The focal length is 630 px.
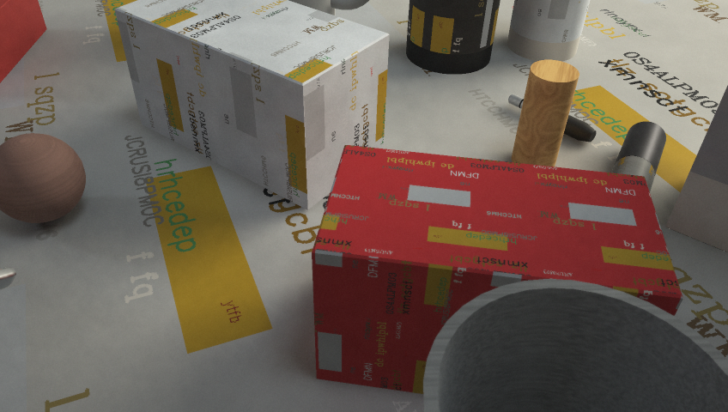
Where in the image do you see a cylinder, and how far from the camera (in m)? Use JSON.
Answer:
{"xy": [544, 112], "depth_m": 0.328}

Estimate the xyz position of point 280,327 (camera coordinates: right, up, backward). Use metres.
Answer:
(-0.035, -0.051, -0.265)

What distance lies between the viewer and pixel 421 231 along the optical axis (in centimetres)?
21.0

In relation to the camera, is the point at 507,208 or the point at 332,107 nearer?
the point at 507,208

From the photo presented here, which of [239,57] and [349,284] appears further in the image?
[239,57]

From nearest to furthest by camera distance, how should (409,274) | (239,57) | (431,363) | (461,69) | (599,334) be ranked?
(431,363) → (599,334) → (409,274) → (239,57) → (461,69)

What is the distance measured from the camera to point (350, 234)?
20.8cm

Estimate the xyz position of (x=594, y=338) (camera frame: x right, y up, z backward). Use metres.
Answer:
(0.058, -0.033, -0.159)

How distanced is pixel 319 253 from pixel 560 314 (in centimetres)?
7.8

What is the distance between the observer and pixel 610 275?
7.73 inches

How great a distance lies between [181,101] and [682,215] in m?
0.26

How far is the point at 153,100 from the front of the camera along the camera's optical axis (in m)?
0.36

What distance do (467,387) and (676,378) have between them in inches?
1.92

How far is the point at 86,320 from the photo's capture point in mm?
265

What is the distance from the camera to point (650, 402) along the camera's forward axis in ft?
0.51

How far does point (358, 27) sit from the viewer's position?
1.057 ft

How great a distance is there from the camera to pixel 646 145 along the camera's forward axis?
339 millimetres

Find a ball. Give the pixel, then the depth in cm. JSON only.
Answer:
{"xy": [39, 178], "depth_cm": 28.5}

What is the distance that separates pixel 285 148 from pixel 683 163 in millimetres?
228
